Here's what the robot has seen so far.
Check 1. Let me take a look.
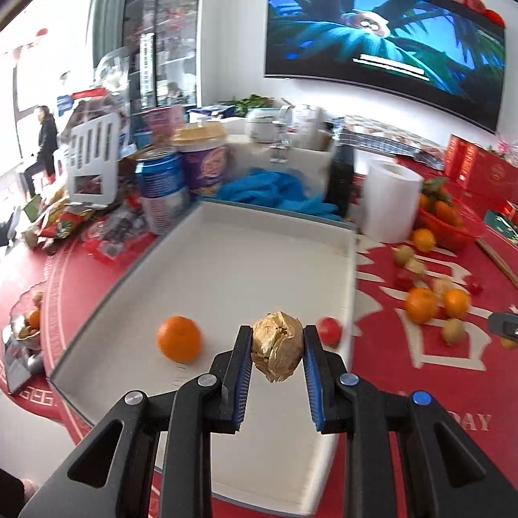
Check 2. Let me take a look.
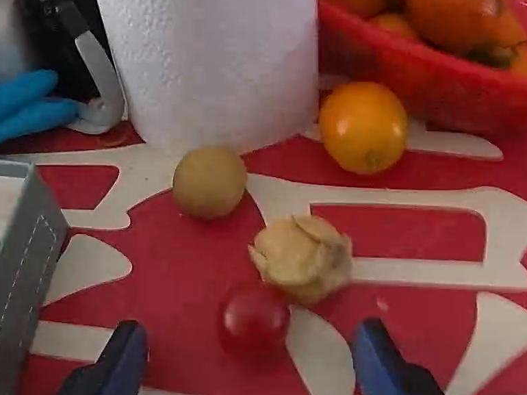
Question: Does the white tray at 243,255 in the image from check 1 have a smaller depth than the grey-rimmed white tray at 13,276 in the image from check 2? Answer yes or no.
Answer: no

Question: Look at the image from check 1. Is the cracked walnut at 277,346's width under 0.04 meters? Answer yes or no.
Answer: yes

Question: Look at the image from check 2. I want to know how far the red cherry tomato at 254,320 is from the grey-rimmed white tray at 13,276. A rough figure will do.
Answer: 0.07 meters

